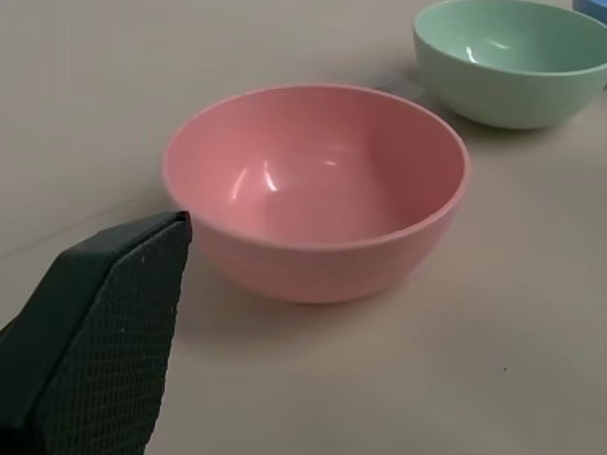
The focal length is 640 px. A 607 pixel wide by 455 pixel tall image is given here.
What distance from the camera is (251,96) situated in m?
0.317

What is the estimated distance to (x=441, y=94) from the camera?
38.3 cm

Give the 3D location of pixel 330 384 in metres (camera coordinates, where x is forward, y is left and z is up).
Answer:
(0.243, -0.010, -0.059)

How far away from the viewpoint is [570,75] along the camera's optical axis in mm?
335

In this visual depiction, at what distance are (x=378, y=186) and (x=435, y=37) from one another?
0.514 feet

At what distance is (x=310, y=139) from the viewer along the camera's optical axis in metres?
0.337

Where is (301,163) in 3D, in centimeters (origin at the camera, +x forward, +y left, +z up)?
(33.8, 0.1, 3.4)

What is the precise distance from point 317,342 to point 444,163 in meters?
0.101

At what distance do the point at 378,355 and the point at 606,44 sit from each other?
0.264 metres

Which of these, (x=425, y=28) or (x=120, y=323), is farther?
(x=425, y=28)

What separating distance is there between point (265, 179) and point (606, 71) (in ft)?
0.673

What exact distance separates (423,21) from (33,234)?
0.268m

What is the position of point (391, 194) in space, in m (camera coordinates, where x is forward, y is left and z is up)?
(0.315, -0.044, 0.017)

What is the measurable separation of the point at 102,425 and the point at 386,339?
19.8 cm

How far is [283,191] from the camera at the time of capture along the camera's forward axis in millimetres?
326

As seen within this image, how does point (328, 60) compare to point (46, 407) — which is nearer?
point (46, 407)

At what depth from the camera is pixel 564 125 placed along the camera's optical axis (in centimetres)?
39.9

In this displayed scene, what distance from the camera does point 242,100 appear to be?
31.5 cm

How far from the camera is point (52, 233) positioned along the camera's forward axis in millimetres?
321

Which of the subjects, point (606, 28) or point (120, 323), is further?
point (606, 28)

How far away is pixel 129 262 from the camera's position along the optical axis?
0.079 meters
